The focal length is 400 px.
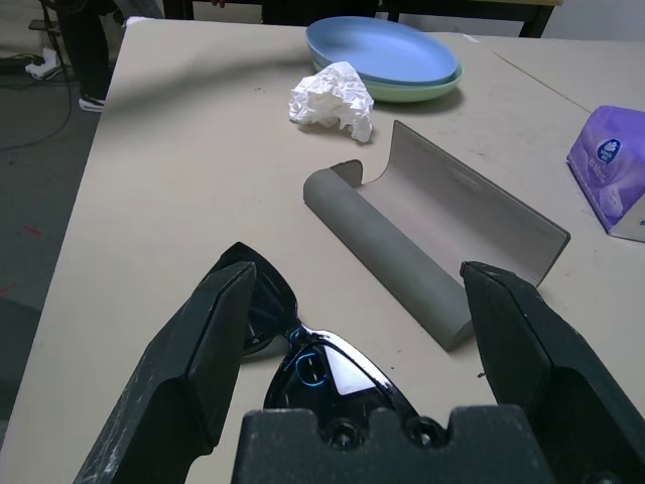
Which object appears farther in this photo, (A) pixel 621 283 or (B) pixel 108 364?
(A) pixel 621 283

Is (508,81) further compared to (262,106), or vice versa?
(508,81)

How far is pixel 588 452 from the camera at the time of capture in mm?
69

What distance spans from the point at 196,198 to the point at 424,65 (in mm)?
397

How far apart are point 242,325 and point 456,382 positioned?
0.137 meters

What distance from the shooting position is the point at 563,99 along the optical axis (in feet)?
1.785

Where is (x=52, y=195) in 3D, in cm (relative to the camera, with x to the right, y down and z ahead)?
(-94.2, -16.0, 142.0)

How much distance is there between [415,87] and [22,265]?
1.240 meters

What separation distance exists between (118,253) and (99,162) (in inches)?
4.04

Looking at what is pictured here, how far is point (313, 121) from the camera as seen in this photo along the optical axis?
39.0 cm

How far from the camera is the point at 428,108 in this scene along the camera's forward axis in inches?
18.41

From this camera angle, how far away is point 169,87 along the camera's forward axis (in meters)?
0.418

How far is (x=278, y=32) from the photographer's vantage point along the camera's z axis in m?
0.615

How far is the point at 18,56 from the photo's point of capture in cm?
206.3

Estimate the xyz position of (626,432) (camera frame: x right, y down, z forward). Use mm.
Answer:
(49, 30, 62)

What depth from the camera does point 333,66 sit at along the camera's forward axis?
38.8cm

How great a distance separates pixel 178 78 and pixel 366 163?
241 mm

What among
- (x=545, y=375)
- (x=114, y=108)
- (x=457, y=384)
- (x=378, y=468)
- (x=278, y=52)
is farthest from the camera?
(x=278, y=52)

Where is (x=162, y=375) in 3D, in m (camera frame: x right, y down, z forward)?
(-0.029, 0.026, 0.075)

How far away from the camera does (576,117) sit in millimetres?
501

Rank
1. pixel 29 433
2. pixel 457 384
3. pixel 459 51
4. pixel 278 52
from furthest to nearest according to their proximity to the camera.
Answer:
pixel 459 51 > pixel 278 52 > pixel 457 384 > pixel 29 433

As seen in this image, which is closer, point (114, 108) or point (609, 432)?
point (609, 432)

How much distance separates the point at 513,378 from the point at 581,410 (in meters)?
0.018
